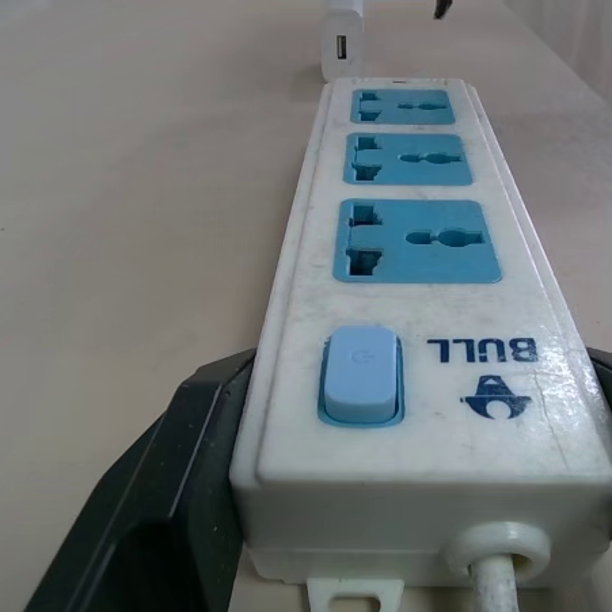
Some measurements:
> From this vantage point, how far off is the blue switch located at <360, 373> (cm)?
8.1 cm
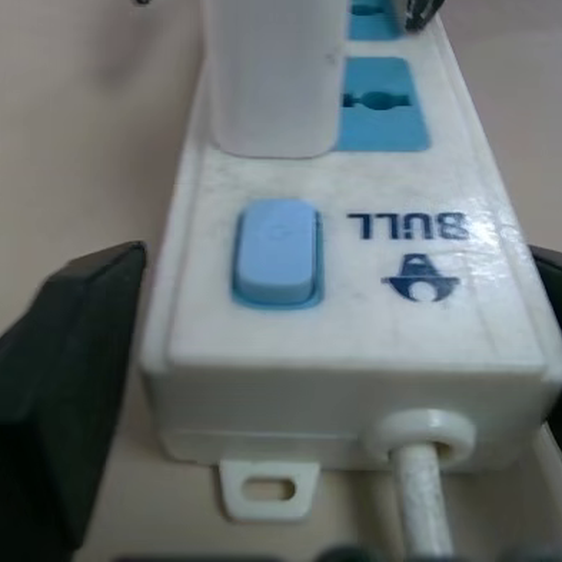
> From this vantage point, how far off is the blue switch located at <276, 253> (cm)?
8.3 cm
